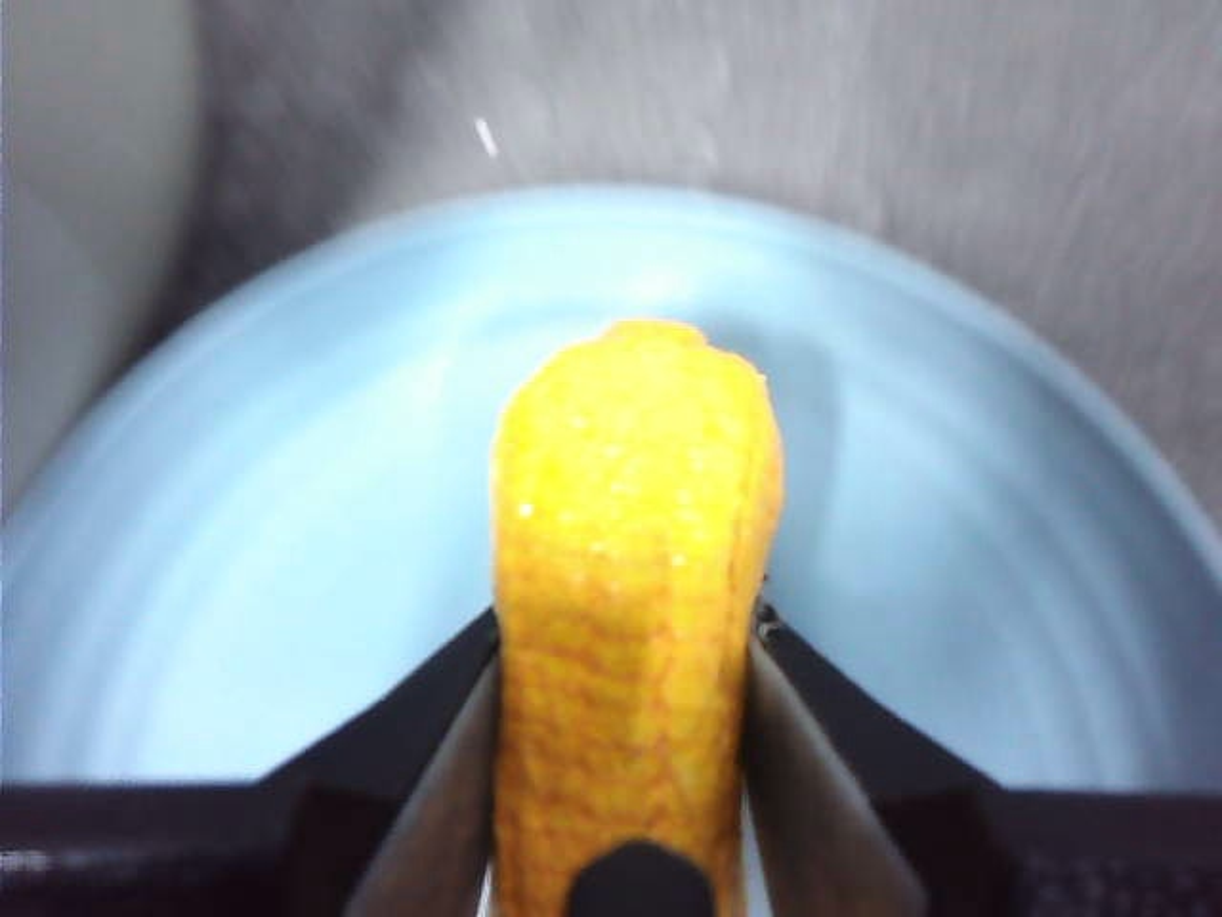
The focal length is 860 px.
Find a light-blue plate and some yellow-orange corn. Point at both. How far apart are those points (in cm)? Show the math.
Light-blue plate: at (249, 575), depth ≈ 15.8 cm
Yellow-orange corn: at (634, 575), depth ≈ 10.2 cm
Difference in the image plane ≈ 7.0 cm
Depth difference = 15.8 − 10.2 = 5.6 cm
Straight-line distance = √(difference in the image plane² + depth difference²) = √(7.0² + 5.6²) = 9.0 cm
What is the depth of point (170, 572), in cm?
15.6
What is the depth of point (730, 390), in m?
0.110
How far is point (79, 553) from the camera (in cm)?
14.9
